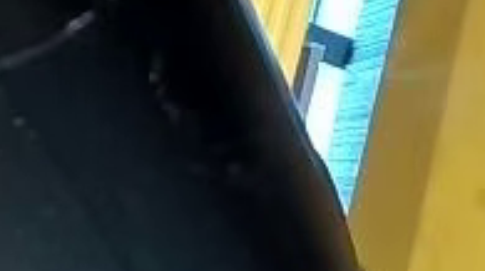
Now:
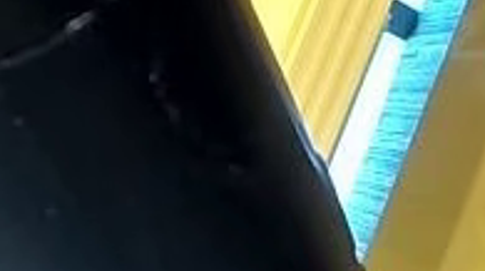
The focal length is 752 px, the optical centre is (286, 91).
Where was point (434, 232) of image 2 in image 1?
[393, 255]
